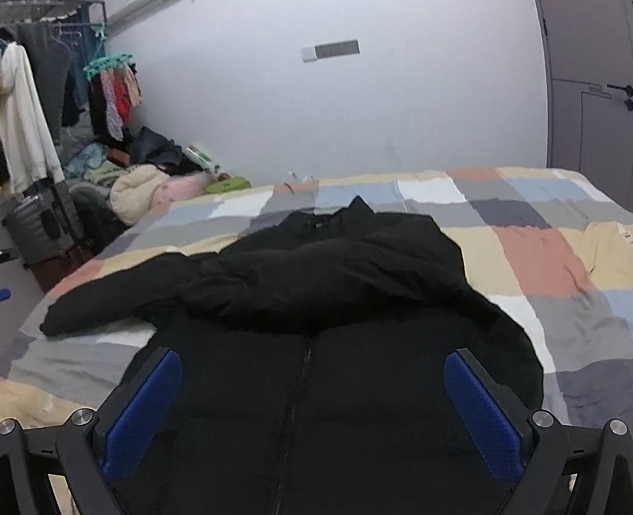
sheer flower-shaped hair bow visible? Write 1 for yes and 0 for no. 0
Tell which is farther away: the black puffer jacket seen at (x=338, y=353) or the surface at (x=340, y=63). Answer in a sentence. Of the two, the black puffer jacket seen at (x=338, y=353) and the surface at (x=340, y=63), the farther is the surface at (x=340, y=63).
